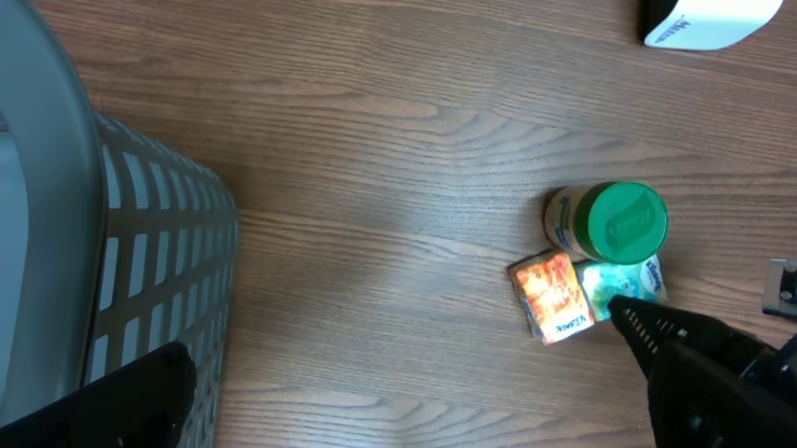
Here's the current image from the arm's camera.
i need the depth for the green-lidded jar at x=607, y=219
Approximately 30.9 cm.
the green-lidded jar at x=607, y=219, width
My estimate is 6.1 cm.
